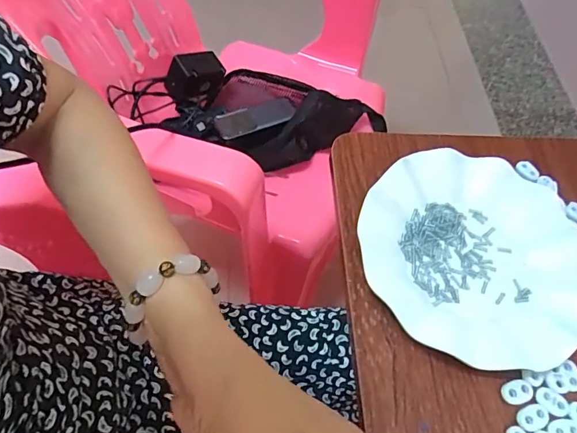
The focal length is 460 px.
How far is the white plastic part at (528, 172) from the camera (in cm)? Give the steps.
Endpoints: (516, 163), (537, 179)
True span ≈ 2.5 cm
Span in the image = √((537 - 516)² + (179 - 163)²) = 26 px
Distance from the camera = focal length · true span / span in the image = 460 · 2.5 / 26 = 44.2 cm
